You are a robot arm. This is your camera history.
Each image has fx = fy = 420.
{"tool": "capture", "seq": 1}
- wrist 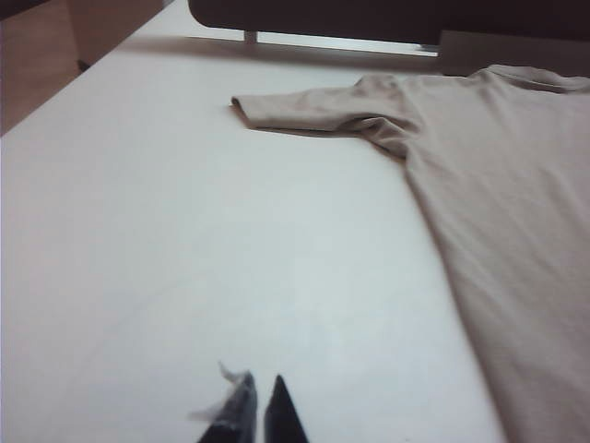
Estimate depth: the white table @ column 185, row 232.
325 mm
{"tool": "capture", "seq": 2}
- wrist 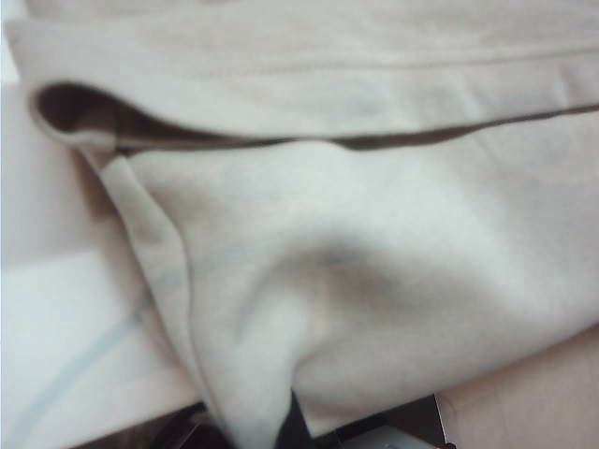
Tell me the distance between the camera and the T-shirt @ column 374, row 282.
126 mm
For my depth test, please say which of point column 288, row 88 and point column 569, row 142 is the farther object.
Point column 569, row 142
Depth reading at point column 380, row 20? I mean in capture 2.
141 mm
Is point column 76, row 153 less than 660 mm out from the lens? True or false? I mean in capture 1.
True
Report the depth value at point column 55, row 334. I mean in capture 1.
245 mm
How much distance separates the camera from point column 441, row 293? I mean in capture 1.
290 mm
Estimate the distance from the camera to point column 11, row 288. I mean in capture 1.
270 mm
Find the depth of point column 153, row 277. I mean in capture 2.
108 mm
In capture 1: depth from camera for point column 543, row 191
395 mm
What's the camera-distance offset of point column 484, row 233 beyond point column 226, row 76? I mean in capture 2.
26 mm
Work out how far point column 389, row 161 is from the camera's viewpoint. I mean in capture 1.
434 mm
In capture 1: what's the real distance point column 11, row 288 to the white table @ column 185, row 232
116 mm
